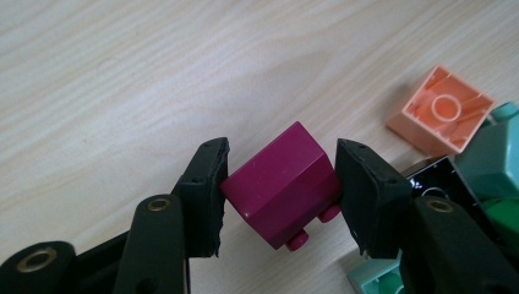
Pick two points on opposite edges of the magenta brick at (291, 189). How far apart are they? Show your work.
Real span ≈ 3.3 cm
Edges: (250, 224), (327, 159)
Span in pixels = √((327 - 250)² + (224 - 159)²) = 101 px
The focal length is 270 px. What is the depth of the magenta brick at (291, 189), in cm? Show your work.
Distance = focal length · real span / span in pixels = 270 · 3.3 / 101 = 8.8 cm
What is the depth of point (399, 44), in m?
0.154
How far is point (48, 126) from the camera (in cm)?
15.4
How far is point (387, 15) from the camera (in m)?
0.158
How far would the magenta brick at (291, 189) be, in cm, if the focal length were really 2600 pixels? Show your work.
Distance = focal length · real span / span in pixels = 2600 · 3.3 / 101 = 85.0 cm
